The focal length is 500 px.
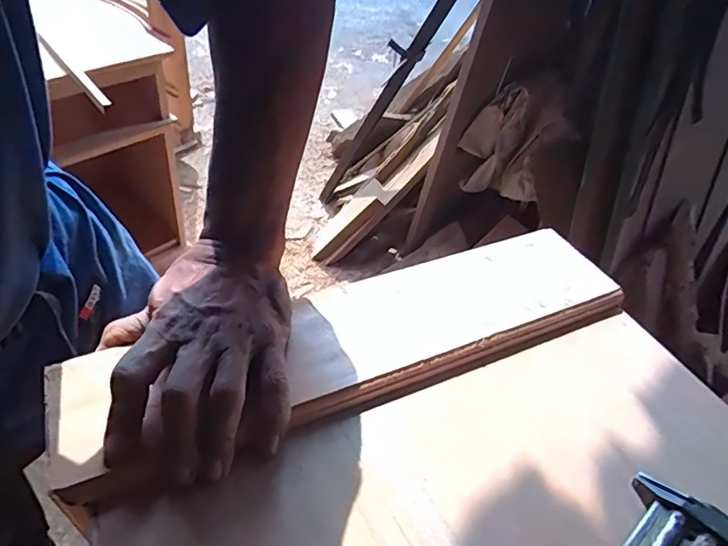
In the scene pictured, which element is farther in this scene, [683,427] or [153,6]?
[153,6]

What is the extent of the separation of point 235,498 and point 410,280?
19.7 cm

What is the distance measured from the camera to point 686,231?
100.0cm

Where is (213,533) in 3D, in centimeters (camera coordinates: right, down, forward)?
(-7.8, 13.6, 25.9)

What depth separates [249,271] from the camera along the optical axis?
1.088 ft

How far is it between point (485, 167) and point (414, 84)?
527 millimetres

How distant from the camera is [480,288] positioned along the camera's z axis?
0.399m

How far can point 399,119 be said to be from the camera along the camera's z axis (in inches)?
74.47

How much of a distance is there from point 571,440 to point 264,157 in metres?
0.269

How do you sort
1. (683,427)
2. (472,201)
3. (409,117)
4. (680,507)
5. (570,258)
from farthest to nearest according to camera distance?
(409,117)
(472,201)
(570,258)
(683,427)
(680,507)

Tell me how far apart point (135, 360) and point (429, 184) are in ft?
4.759

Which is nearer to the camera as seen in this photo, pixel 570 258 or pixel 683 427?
pixel 683 427

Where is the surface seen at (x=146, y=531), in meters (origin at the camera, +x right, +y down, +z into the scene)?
(-0.112, 0.133, 0.255)

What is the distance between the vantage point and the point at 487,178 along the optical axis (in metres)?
1.501

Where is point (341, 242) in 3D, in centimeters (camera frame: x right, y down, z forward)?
(-8.7, -11.9, 190.0)

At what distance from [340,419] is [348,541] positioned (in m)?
0.072

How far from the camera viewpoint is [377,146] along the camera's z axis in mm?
1998

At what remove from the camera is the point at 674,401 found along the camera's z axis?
344mm

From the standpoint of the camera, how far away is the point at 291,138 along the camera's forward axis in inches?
12.93

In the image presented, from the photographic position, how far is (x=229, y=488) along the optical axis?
0.899 ft

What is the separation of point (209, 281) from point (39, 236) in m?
0.121

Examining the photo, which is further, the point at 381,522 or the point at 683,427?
the point at 683,427

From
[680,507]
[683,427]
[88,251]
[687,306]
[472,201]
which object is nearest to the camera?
[680,507]
